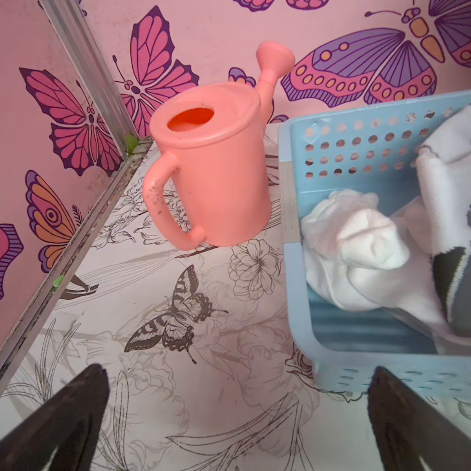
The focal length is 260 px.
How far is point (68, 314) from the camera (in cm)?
26.3
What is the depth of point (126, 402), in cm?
20.2
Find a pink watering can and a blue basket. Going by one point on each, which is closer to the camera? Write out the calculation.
Pink watering can: pixel (209, 125), depth ≈ 20.0 cm
Blue basket: pixel (353, 148), depth ≈ 26.2 cm
Comparison: 20.0 < 26.2
Closer: pink watering can
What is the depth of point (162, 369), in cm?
21.2
